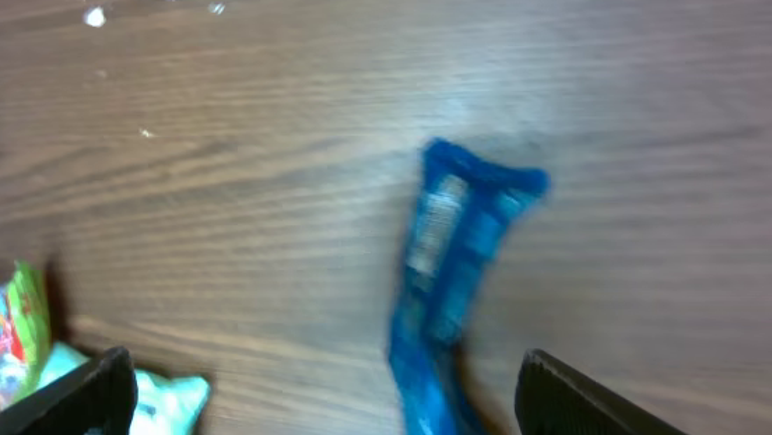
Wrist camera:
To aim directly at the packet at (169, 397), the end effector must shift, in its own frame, down.
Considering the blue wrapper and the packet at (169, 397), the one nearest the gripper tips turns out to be the blue wrapper.
